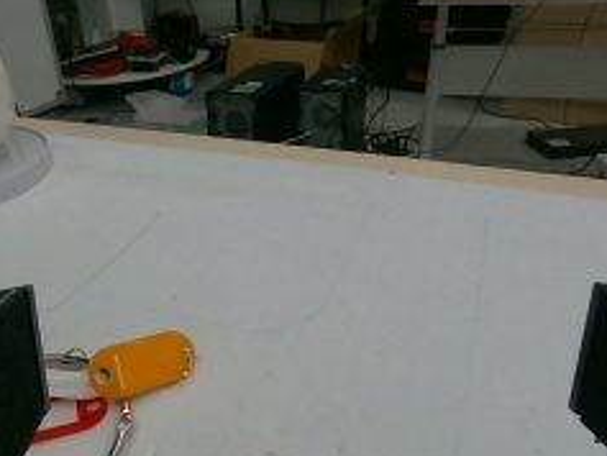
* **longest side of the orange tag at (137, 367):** 4.4 cm.
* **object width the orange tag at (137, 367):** 2.1 cm.
